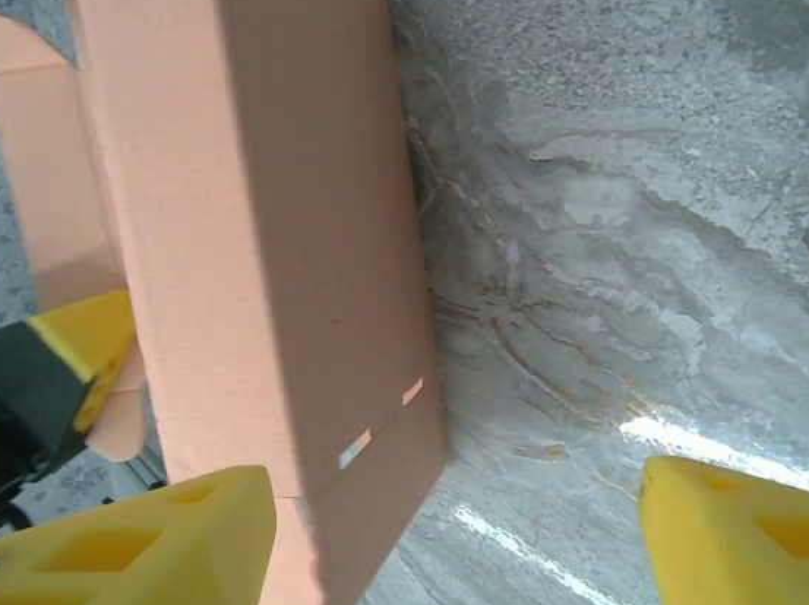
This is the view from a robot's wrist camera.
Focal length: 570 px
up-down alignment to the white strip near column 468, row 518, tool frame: Down: 123 millimeters.
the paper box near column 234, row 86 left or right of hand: Left.
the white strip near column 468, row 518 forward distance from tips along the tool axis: 102 millimeters.
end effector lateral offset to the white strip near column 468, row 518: Right: 7 millimeters.
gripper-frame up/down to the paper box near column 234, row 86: Up: 55 millimeters.
